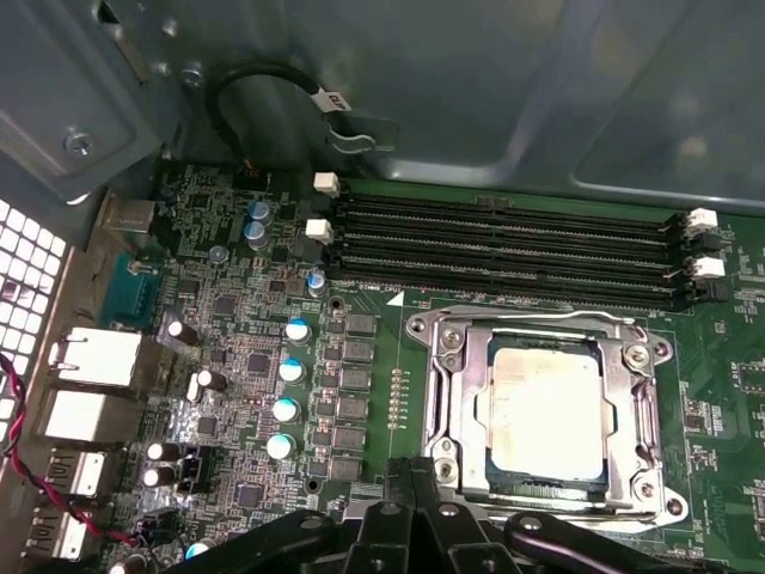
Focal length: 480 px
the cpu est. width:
1.8 in
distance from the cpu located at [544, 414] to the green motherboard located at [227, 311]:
4.9 in
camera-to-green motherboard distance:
7.3 in
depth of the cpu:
6.6 in
